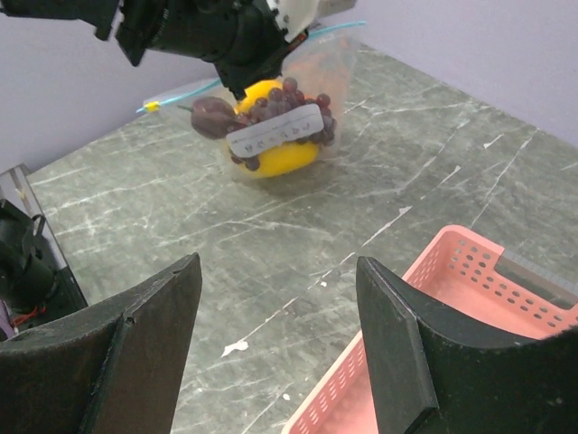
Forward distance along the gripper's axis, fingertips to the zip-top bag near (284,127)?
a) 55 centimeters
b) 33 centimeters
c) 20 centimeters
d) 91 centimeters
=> b
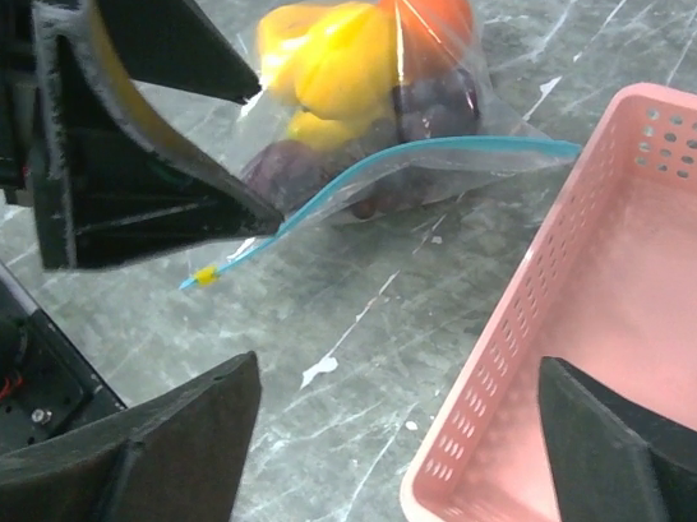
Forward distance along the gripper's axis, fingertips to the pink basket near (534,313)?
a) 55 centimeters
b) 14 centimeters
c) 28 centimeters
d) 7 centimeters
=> b
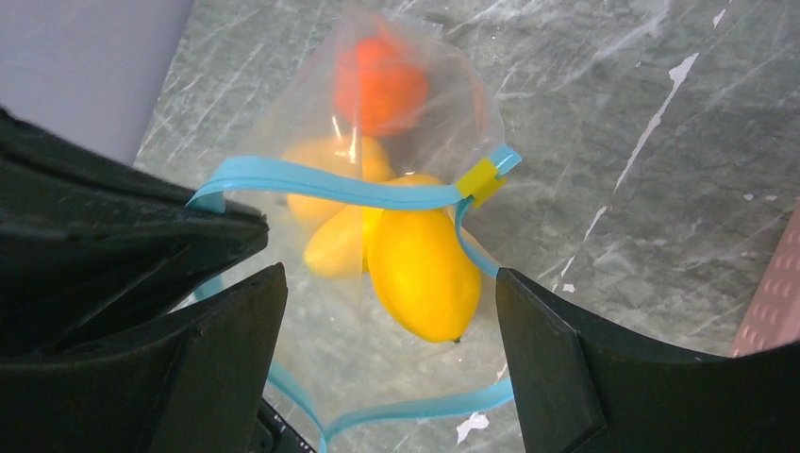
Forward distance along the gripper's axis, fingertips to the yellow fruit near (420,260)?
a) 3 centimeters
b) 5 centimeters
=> b
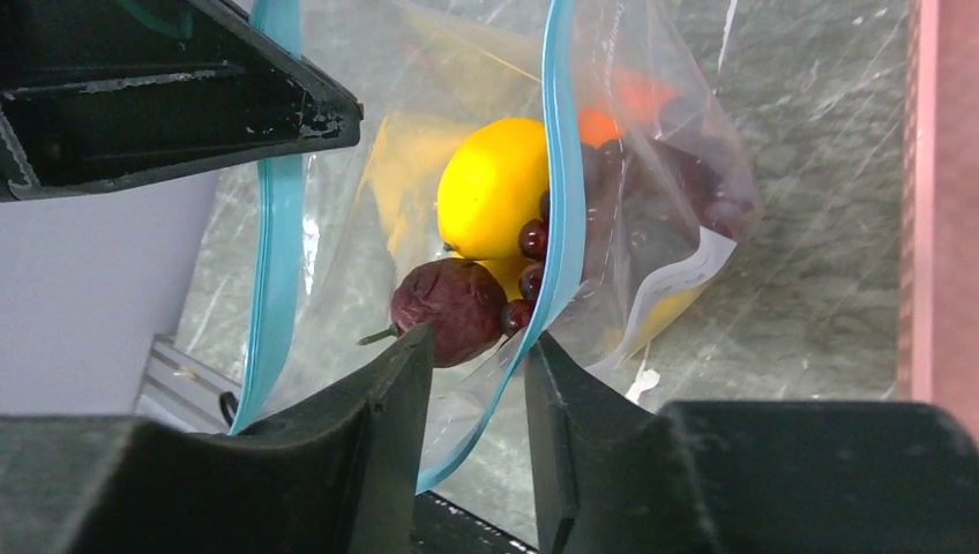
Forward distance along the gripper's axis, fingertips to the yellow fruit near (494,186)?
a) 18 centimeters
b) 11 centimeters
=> b
